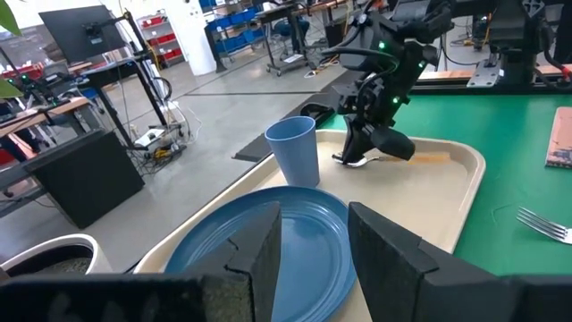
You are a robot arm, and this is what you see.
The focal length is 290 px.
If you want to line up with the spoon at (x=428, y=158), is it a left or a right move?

right

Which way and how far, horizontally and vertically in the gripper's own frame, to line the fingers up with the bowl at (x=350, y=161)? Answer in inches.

right 3.9; down 4.6

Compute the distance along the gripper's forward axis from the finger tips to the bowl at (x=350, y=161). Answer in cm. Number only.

39.0

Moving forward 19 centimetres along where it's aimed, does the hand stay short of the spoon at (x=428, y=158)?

Yes.

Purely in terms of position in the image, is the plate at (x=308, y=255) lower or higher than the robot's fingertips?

Lower.

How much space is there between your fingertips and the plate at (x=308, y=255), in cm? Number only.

27.5

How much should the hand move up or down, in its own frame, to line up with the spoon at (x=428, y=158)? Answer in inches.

down 4.0

